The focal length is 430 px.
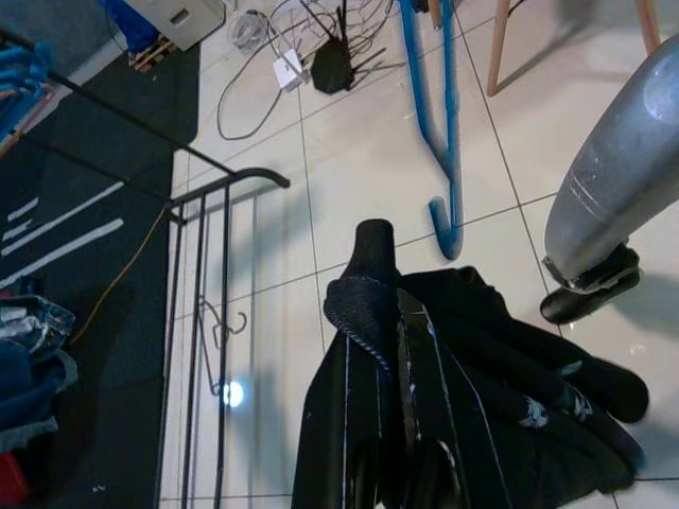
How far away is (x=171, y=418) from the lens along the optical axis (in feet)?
4.062

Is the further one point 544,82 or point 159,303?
point 159,303

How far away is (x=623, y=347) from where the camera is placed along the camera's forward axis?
793mm

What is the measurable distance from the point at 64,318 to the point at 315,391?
878mm

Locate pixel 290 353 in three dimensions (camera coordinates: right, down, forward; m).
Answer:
(-0.136, 0.263, 1.122)

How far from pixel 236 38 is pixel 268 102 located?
384 millimetres

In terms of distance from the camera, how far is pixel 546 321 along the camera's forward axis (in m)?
0.862

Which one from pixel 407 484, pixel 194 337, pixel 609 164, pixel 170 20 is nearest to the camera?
pixel 407 484

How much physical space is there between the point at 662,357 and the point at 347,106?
1.004 metres

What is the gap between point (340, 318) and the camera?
8.4 cm

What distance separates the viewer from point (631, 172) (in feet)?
1.224

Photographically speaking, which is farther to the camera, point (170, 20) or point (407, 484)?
point (170, 20)

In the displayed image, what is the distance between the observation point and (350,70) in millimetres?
1337

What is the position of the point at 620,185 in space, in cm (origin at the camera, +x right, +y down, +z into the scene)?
(25.5, -6.3, 39.0)

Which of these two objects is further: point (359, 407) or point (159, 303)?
point (159, 303)

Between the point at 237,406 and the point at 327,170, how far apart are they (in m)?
0.707

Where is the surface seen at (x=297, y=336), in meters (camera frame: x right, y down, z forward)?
(-0.117, 0.219, 1.127)

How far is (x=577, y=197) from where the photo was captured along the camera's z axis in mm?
440

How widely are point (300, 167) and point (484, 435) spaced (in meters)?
1.284

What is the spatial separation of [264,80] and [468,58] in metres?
0.726

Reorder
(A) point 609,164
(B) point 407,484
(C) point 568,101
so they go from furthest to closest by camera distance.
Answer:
(C) point 568,101
(A) point 609,164
(B) point 407,484

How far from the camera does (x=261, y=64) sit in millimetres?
1552

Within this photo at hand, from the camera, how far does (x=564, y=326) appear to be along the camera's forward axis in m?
0.846
